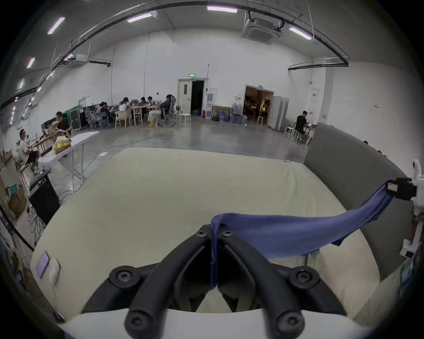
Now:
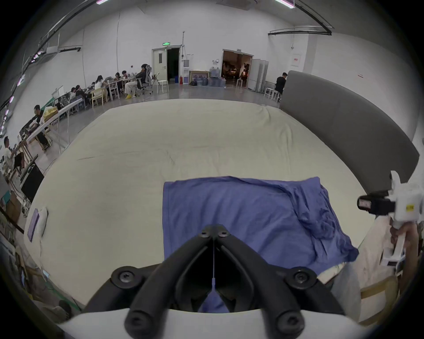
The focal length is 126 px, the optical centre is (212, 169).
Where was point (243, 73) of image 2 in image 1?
[263, 109]
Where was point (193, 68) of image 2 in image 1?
[216, 103]
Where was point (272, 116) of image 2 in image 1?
[298, 182]
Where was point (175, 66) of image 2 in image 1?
[199, 98]
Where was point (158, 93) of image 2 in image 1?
[180, 125]
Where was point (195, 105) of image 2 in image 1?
[218, 165]
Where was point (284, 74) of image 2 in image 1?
[304, 113]
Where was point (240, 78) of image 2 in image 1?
[261, 114]
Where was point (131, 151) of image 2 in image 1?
[147, 236]
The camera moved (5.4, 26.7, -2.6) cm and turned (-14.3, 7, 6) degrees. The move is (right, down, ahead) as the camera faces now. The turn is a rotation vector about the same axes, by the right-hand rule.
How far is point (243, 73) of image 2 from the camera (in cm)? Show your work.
Match in image 1: (263, 109)
Lens distortion: too large to triangulate
Depth ≈ 598.1 cm
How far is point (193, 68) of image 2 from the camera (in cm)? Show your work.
Match in image 1: (216, 103)
Lens distortion: too large to triangulate
Depth ≈ 492.4 cm
